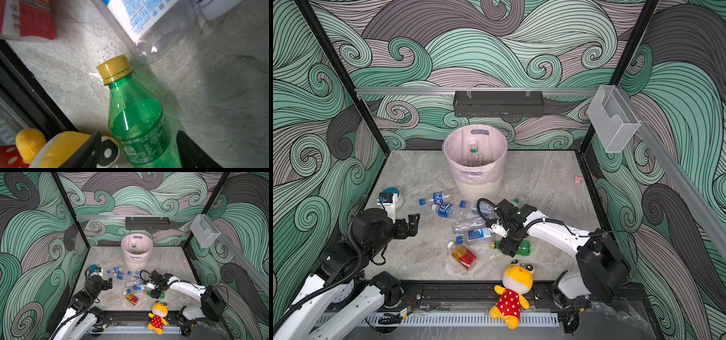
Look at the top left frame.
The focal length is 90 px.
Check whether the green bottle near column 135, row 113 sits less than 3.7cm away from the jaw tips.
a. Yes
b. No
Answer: a. Yes
